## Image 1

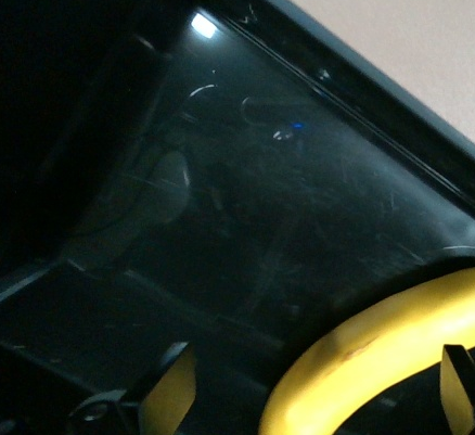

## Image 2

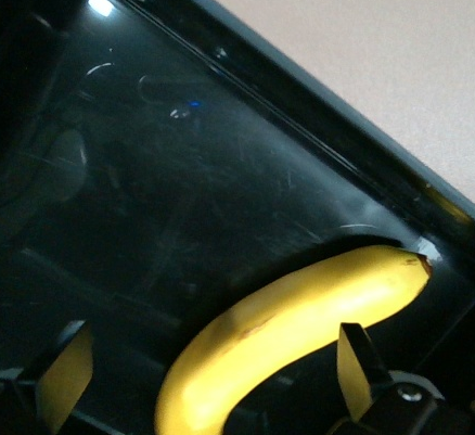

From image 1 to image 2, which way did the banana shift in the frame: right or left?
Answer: Left.
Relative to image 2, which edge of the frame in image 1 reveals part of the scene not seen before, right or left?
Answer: Left.
